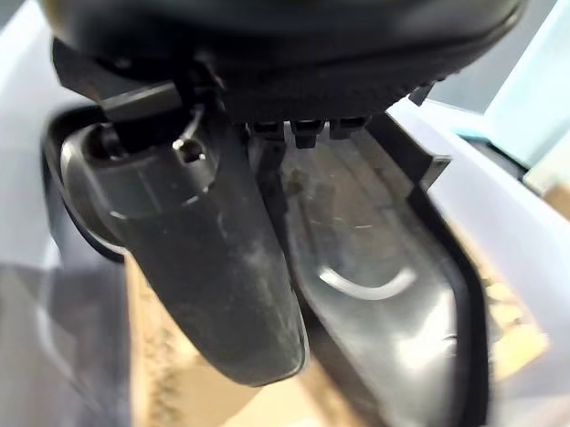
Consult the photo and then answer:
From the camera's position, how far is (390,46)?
0.152ft

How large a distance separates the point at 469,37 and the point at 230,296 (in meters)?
0.070

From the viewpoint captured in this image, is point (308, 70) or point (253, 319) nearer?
point (308, 70)

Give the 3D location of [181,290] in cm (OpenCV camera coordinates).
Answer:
(-2.5, 1.8, 6.5)

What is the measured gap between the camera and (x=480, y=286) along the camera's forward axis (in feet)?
0.522

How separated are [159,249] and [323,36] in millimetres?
51

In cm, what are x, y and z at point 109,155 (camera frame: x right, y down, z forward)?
(-3.4, -1.1, 5.4)

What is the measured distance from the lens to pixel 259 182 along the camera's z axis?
0.104 m

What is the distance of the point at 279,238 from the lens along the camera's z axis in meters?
0.116

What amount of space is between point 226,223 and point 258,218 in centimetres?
1.0

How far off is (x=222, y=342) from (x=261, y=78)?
0.068 metres

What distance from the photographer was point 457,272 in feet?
0.544

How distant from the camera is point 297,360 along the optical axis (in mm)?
92

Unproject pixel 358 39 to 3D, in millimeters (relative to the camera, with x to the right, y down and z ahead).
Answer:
(12, -28, 45)

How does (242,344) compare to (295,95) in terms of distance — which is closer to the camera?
(295,95)

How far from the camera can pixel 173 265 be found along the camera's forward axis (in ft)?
0.200

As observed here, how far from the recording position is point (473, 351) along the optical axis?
0.468 feet

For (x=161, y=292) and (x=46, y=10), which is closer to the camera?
(x=46, y=10)

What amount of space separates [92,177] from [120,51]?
2.2 cm

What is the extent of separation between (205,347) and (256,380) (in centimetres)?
2.5

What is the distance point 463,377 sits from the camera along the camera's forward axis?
13.7 centimetres
